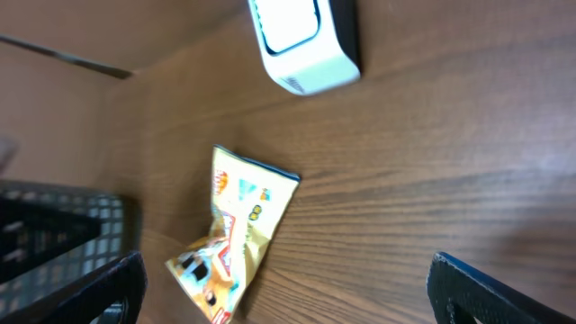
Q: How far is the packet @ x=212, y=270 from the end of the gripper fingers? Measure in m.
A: Roughly 0.315 m
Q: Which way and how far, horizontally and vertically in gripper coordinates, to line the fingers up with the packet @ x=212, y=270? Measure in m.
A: 0.095 m left, 0.213 m down
